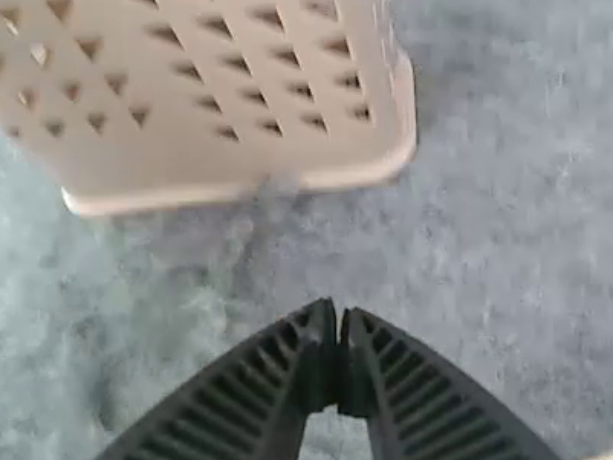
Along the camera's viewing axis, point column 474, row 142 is 23.8 cm out.
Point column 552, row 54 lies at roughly 25.0 cm from the camera.
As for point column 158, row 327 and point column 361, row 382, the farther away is point column 158, row 327.
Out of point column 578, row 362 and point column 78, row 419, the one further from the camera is point column 78, row 419.
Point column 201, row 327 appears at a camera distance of 23.5 cm.
